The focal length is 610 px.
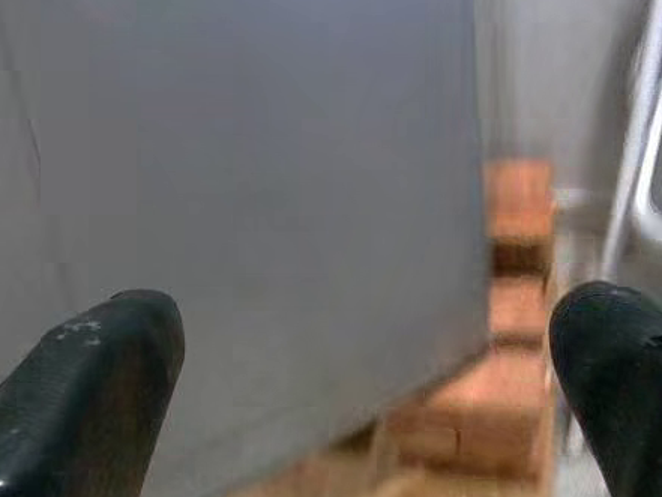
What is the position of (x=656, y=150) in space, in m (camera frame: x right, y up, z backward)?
(0.333, 0.099, -0.635)

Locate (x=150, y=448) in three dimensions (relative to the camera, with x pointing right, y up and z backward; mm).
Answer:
(-27, -30, -91)

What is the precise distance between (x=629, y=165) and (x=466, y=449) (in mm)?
449

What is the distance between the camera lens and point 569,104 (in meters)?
1.017

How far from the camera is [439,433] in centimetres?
86.1

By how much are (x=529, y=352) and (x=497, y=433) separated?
0.137 m

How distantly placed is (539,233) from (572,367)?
846mm

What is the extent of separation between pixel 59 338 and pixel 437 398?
0.774 metres

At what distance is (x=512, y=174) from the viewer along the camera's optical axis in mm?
948

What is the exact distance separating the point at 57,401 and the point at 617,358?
0.228ft

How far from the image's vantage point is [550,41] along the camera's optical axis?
956 mm

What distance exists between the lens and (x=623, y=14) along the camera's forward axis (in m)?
0.908

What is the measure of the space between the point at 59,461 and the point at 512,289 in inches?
32.07

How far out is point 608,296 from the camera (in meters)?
0.093

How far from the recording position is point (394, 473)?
863 mm

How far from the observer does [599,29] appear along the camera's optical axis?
0.929 metres

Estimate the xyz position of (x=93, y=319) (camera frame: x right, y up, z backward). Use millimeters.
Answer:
(-31, -9, -81)

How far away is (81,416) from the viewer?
0.064m
